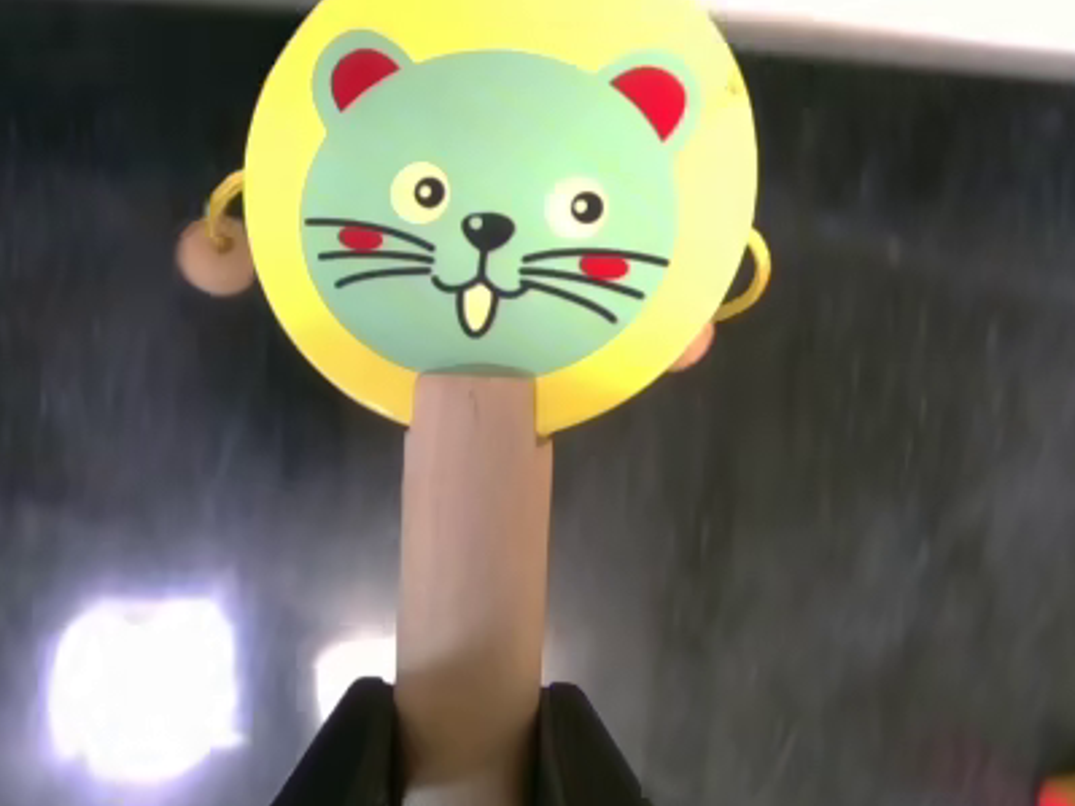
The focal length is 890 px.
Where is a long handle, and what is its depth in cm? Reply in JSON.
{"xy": [478, 459], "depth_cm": 8.7}
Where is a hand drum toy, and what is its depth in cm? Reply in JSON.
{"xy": [497, 187], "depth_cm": 8.7}
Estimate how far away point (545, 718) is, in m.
0.092
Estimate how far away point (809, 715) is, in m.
0.256
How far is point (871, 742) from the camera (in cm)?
26.1
